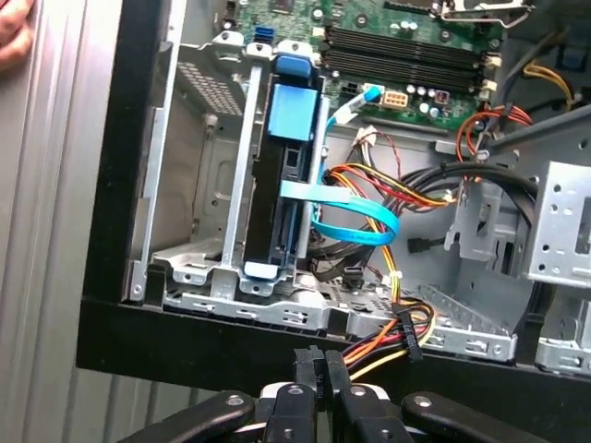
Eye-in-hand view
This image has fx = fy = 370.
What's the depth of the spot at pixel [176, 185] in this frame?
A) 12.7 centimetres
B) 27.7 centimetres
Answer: B
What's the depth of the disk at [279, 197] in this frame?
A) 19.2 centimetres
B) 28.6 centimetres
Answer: A
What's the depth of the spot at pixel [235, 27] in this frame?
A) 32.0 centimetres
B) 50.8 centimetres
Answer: A
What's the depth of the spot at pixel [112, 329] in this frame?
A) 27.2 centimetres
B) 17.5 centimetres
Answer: B
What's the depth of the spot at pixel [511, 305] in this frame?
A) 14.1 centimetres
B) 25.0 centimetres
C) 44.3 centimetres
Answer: B
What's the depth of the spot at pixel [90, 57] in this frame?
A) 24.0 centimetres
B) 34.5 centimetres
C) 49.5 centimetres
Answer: B
